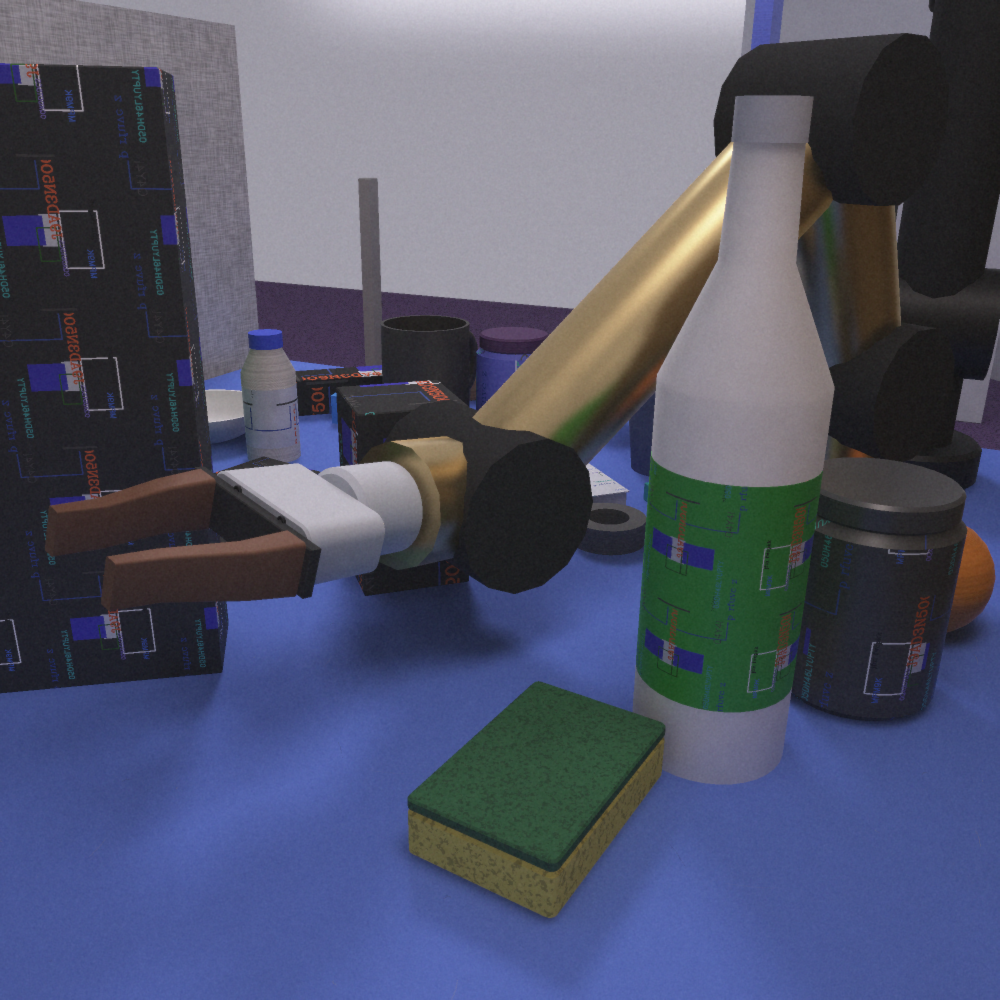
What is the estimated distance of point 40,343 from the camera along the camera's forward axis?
45.5cm

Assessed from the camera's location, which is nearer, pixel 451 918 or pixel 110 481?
pixel 451 918

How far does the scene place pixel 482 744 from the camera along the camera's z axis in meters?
0.428

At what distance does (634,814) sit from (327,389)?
0.695 m

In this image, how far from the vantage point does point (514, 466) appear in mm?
503

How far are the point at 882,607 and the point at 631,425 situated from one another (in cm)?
41.0

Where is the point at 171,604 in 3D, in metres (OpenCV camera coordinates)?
(-0.178, 0.057, 0.515)

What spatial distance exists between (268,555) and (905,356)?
0.418m

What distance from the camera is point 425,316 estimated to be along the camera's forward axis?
3.300ft

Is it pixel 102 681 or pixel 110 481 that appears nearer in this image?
pixel 110 481

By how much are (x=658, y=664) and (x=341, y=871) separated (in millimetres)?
168

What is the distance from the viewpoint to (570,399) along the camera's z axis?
523 millimetres

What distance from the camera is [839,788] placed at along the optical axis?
0.448 metres

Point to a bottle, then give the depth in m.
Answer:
(270, 399), 0.853 m

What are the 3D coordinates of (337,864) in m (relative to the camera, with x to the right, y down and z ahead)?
(-0.068, 0.152, 0.397)

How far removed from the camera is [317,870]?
15.51 inches

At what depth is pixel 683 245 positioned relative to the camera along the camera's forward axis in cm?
52.5

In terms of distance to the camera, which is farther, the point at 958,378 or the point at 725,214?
the point at 958,378
